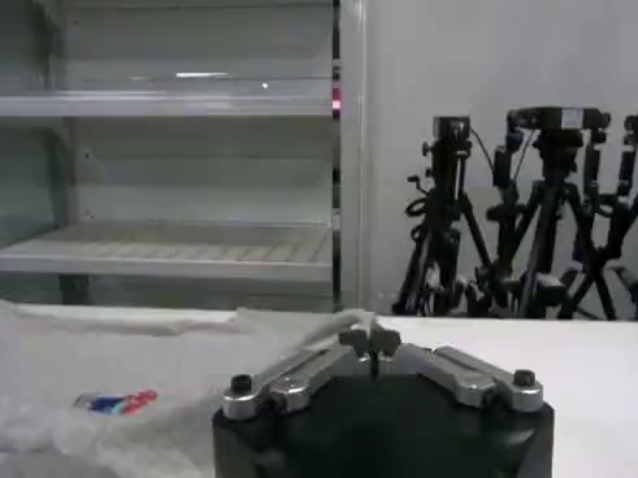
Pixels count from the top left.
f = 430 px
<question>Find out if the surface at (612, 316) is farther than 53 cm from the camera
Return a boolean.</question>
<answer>True</answer>
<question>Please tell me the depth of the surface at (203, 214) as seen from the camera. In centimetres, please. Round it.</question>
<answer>141 cm.</answer>
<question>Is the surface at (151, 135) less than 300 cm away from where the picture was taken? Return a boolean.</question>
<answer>True</answer>
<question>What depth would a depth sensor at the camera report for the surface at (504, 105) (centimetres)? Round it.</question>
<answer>135 cm.</answer>
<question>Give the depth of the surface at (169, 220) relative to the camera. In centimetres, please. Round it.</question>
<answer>143 cm.</answer>
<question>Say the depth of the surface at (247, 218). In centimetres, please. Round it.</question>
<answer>139 cm.</answer>
